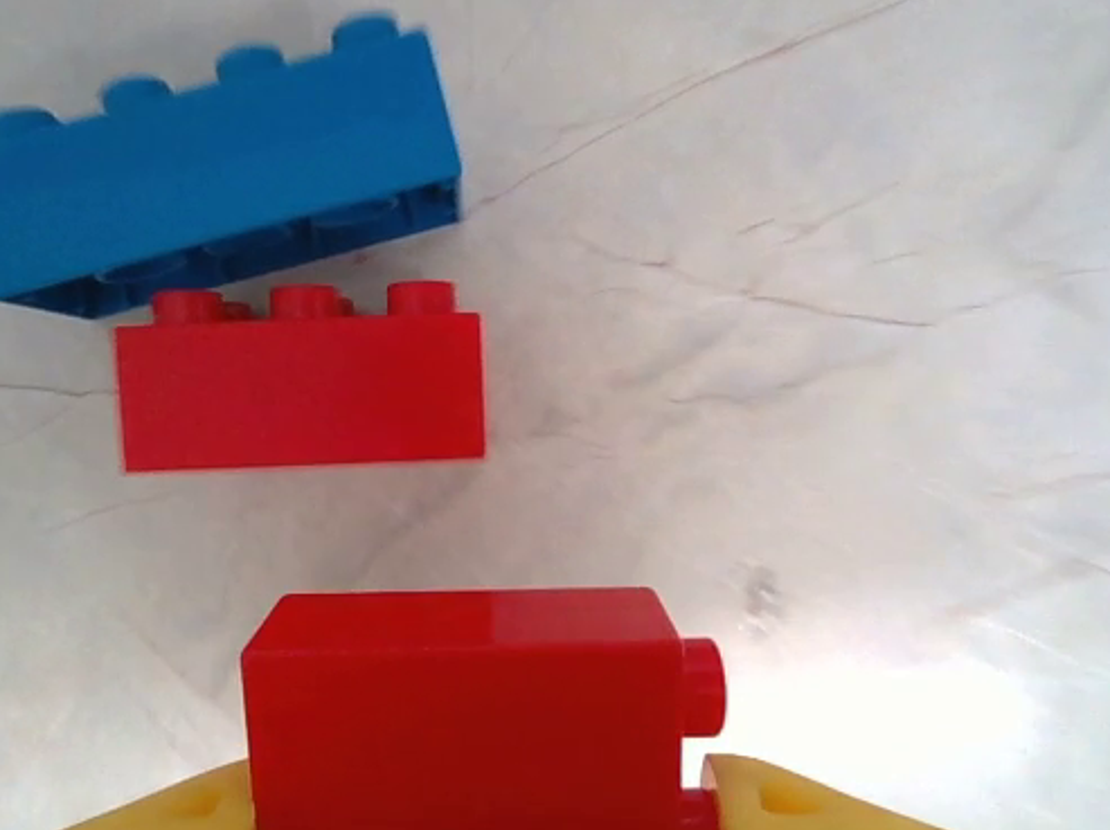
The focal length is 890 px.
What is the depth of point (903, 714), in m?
0.152
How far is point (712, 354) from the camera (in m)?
0.146
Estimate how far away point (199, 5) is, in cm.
13.9
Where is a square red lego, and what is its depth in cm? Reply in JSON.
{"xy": [469, 774], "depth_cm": 7.7}
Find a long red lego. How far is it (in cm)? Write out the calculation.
Location: (298, 388)
Opposite edges: (119, 383), (483, 368)
Apparent span = √((483 - 119)² + (383 - 368)²) = 364 px
Real span ≈ 4.7 cm
Distance = focal length · real span / apparent span = 890 · 4.7 / 364 = 11.5 cm
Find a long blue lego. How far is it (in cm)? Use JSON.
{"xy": [208, 163], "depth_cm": 11.1}
